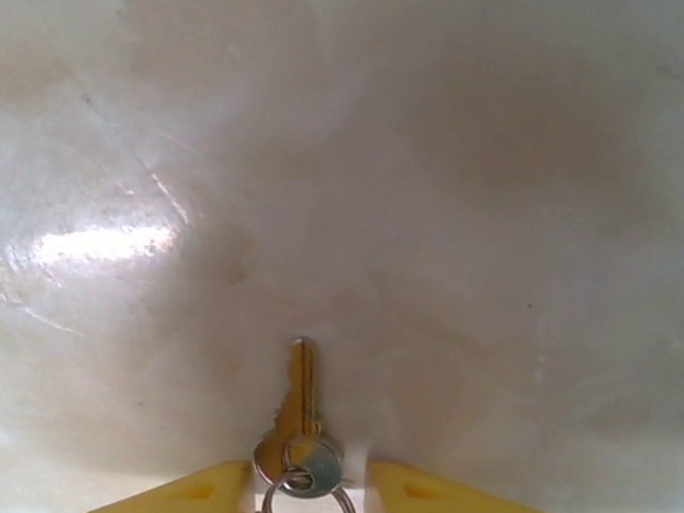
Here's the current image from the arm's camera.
From the camera, how far is the surface at (222,223) (cm)? Answer: 7 centimeters
does the surface at (388,108) exceed 3.4 centimeters in distance from the camera Answer: yep
Need depth of the surface at (573,331) from the camera. Measure in cm. Answer: 7 centimeters
What distance separates the surface at (102,303) from the surface at (573,331) (cm)? Answer: 6 centimeters
At what distance from the camera does the surface at (330,73) appear (cm)? Answer: 6 centimeters
Check: the surface at (428,166) nearer than 5.1 centimeters to camera? Answer: nope
